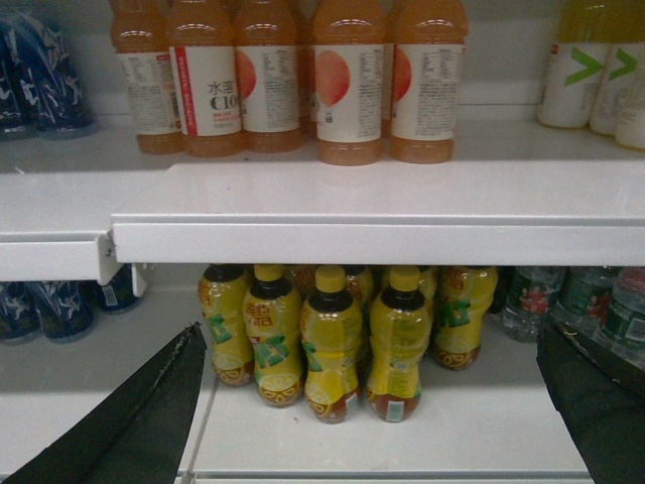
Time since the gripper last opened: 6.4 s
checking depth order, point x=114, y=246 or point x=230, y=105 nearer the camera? Point x=114, y=246.
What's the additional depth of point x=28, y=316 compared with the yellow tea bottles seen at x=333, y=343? Approx. 19.4 cm.
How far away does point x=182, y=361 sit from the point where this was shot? Approx. 8.6 cm.
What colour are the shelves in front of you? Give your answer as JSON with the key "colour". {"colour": "white"}
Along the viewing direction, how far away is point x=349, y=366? Approx. 45.0 cm.
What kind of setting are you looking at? I'm looking at shelves stocked with bottled and canned drinks, like those in a shop.
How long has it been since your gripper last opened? It has been 6.4 seconds since my gripper last opened.
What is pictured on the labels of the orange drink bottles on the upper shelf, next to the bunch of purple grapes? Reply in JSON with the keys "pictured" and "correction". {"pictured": "a round pinkish-red fruit that looks like a peach", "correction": "There is no bunch of purple grapes on those labels."}
